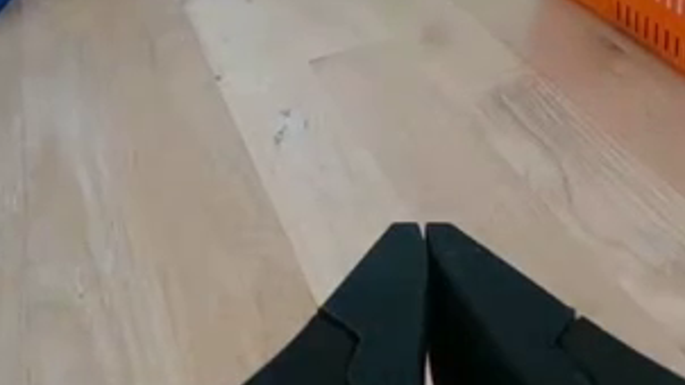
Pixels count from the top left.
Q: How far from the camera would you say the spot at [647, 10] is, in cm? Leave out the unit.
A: 33
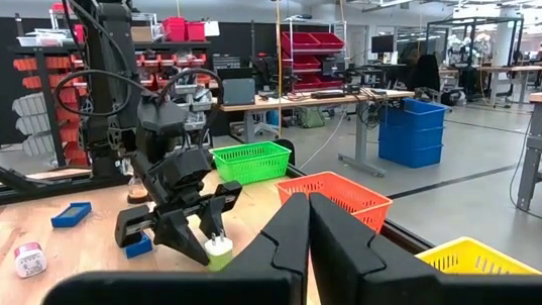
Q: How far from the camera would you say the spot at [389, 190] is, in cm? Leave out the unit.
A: 249
